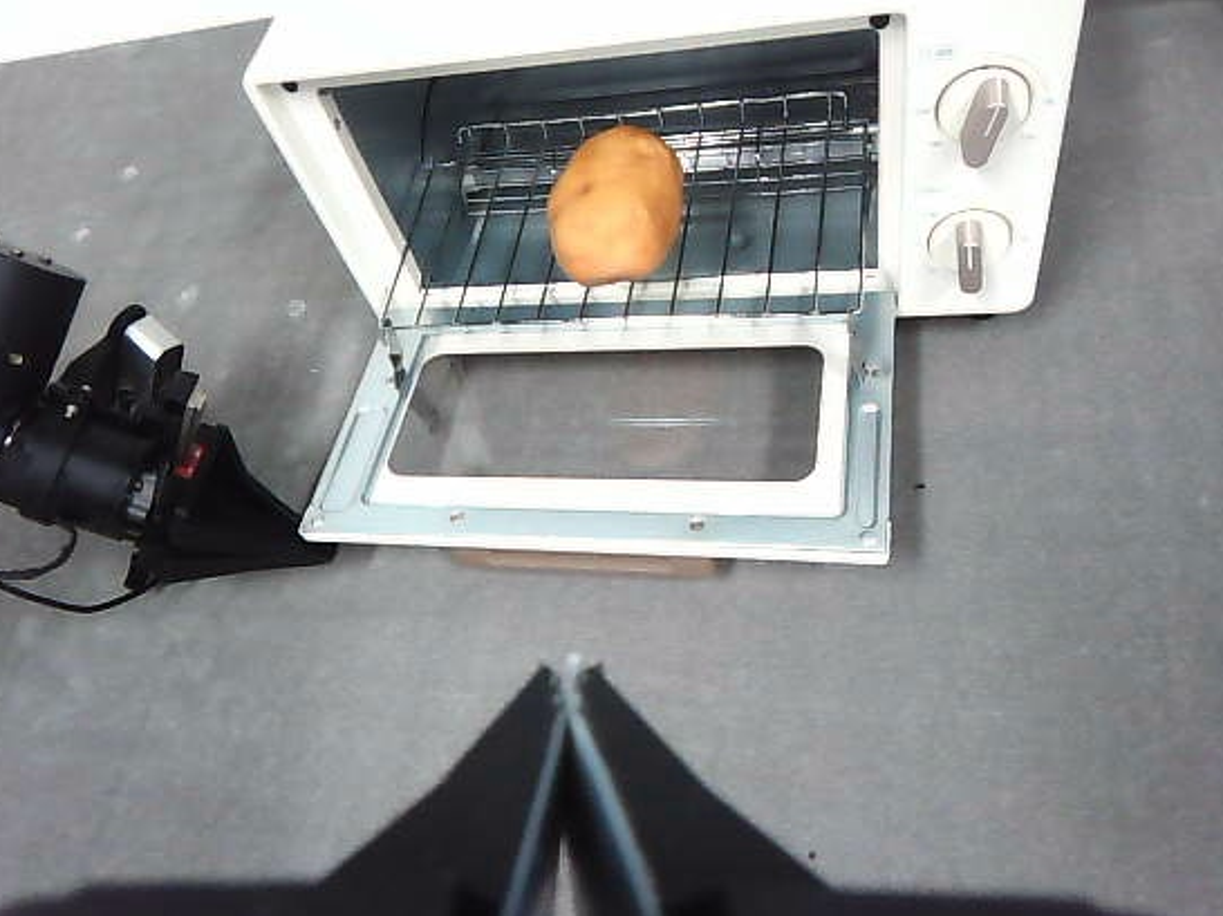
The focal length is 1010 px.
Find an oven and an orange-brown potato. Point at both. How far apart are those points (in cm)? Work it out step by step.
Oven: pixel (859, 117), depth ~ 59.2 cm
Orange-brown potato: pixel (614, 204), depth ~ 48.1 cm
Difference in the image plane ~ 16.8 cm
Depth difference = 59.2 - 48.1 = 11.1 cm
Straight-line distance = sqrt(difference in the image plane**2 + depth difference**2) = sqrt(16.8**2 + 11.1**2) = 20.1 cm
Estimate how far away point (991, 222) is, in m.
0.470
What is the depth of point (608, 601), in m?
0.511
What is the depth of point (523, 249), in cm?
59.4
